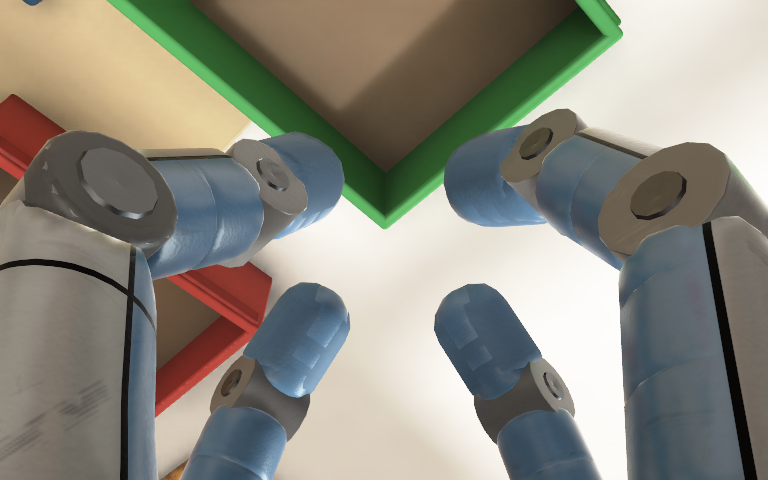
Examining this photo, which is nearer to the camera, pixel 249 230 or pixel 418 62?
pixel 249 230

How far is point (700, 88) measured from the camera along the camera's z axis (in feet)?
1.040

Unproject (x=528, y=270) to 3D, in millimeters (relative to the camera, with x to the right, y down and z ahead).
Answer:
(81, 17, 381)

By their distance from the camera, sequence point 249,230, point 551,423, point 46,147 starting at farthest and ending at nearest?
point 551,423
point 249,230
point 46,147

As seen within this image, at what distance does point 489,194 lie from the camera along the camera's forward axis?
0.104m

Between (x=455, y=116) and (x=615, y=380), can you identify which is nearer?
(x=455, y=116)

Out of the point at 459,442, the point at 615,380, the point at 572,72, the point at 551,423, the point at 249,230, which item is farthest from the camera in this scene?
the point at 459,442

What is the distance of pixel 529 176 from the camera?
9.3cm

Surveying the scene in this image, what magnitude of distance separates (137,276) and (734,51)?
31.5cm

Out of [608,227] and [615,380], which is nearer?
[608,227]

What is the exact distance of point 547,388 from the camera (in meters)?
0.123

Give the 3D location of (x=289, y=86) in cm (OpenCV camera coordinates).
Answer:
(-4.4, -7.1, 31.4)

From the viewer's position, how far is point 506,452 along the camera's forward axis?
12.0 cm

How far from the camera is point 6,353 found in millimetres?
53

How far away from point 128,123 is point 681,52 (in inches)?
10.28

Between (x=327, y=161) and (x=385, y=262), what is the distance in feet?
0.890

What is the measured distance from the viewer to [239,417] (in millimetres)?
119

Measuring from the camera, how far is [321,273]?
385 millimetres

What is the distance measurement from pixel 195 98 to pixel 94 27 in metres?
0.052

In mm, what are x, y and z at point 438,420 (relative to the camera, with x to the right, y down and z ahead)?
(37, 121, 457)

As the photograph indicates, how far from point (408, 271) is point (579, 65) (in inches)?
6.25

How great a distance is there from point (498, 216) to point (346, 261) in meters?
0.276

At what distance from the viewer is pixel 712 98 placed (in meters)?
0.320
